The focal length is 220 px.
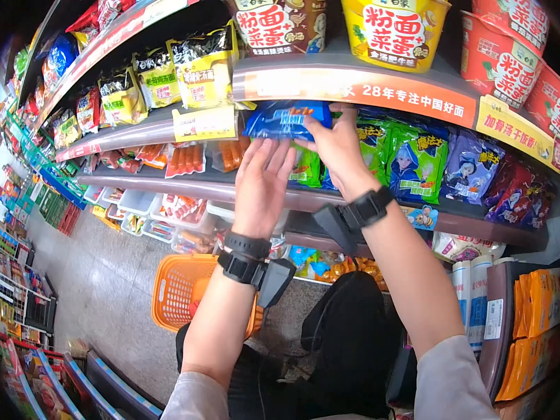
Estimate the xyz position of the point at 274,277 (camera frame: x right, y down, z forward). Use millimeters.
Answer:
(-7, 85, 264)

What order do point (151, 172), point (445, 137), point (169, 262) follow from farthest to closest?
point (169, 262) > point (151, 172) > point (445, 137)

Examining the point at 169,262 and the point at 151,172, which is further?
the point at 169,262

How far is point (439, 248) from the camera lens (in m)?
0.476

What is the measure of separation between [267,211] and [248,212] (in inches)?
1.04

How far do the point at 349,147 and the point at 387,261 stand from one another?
0.485 ft

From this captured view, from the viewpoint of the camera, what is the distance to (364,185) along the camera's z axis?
9.17 inches

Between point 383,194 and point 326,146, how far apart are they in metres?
0.091

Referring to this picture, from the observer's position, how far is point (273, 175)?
334mm

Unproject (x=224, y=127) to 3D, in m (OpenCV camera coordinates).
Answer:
(-0.089, -0.133, 0.321)

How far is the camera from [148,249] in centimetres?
116.1

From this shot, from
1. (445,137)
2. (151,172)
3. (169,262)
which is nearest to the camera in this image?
(445,137)

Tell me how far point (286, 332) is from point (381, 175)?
2.483 ft

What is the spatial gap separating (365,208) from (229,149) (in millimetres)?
382

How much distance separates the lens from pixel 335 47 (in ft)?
0.786

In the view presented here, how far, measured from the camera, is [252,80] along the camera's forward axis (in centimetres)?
24.0

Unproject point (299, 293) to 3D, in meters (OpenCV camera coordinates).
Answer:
(0.084, 0.367, 0.893)

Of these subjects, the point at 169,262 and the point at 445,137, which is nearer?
the point at 445,137

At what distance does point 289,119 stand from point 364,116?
15.0cm

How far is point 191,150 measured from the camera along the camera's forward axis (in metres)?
0.561

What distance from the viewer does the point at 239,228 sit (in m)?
0.280

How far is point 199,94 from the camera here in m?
0.301
